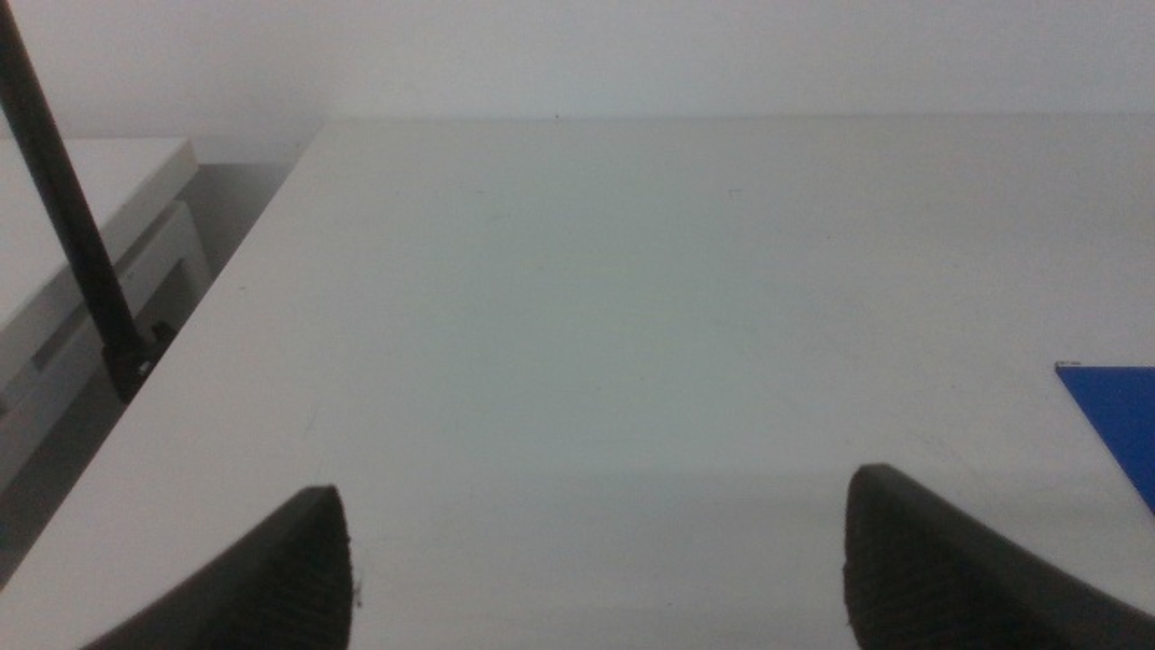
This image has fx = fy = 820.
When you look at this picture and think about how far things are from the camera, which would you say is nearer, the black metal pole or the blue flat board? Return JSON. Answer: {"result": "blue flat board"}
